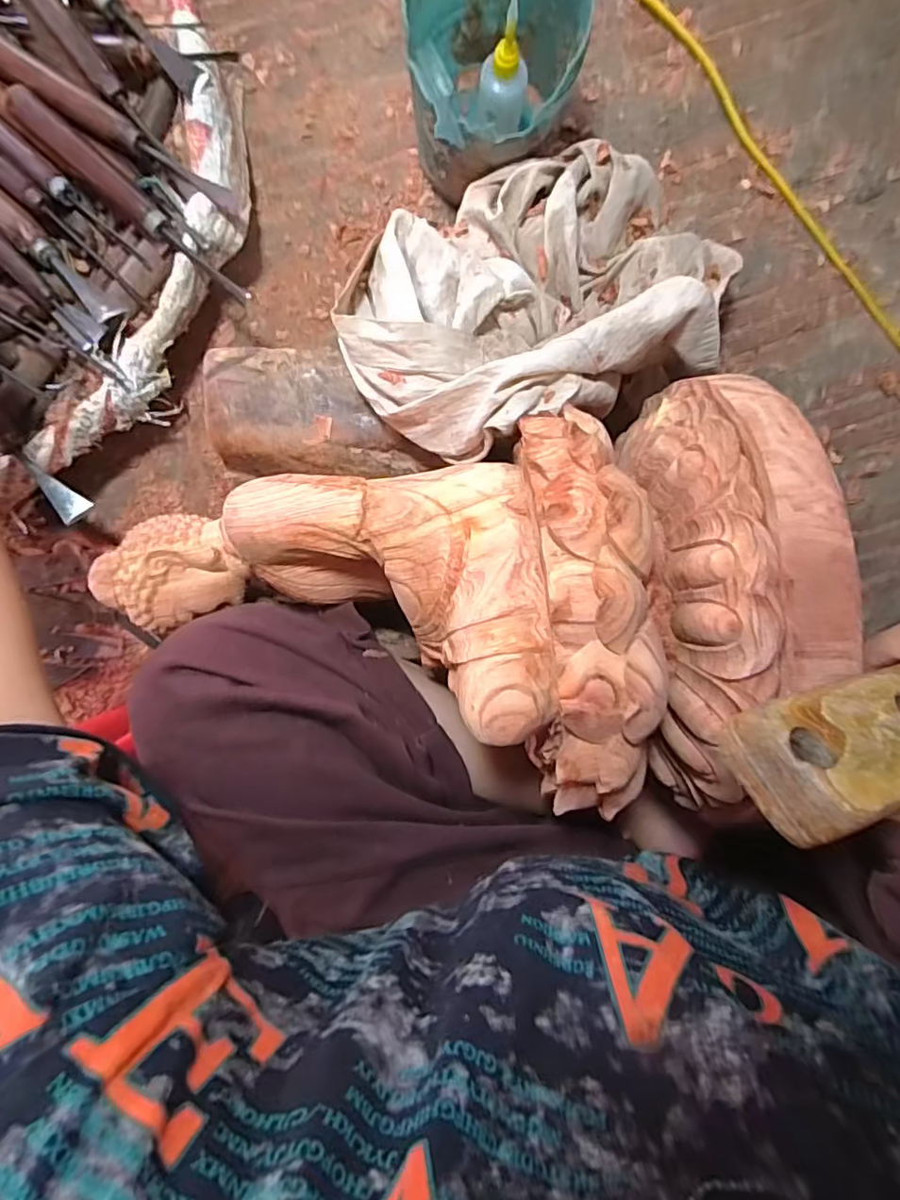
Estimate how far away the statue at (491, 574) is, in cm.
29.7
